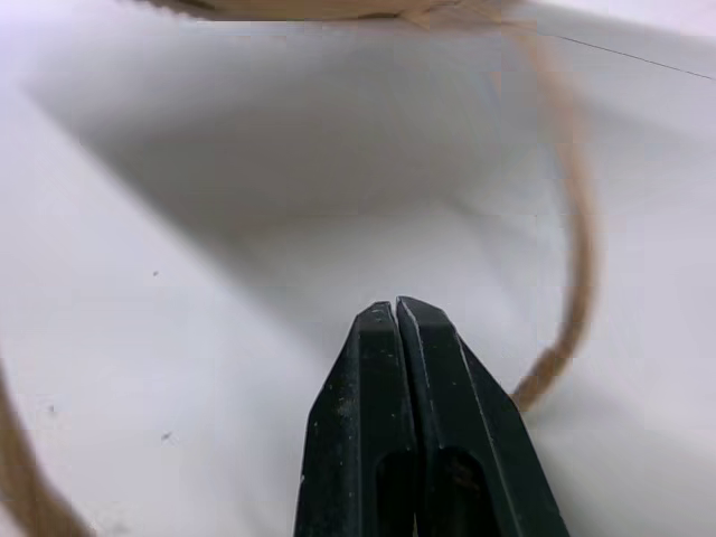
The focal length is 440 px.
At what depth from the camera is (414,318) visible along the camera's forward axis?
8.1cm

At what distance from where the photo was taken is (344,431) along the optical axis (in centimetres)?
6.1

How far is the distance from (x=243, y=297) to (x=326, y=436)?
0.074 meters

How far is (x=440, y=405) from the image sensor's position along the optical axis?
63mm

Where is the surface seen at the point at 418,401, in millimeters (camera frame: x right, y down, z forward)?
(10, 20, 66)

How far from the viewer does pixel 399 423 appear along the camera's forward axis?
2.43 inches

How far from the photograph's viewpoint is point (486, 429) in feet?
0.200

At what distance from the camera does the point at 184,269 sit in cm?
13.8

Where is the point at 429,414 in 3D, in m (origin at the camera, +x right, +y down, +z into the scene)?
(0.011, 0.021, 0.063)

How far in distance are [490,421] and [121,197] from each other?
0.515ft

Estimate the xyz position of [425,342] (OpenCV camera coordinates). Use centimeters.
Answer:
(1.2, 1.2, 7.3)

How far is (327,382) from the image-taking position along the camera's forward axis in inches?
2.75

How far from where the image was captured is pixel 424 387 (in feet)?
0.217

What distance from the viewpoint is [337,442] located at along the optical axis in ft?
0.198
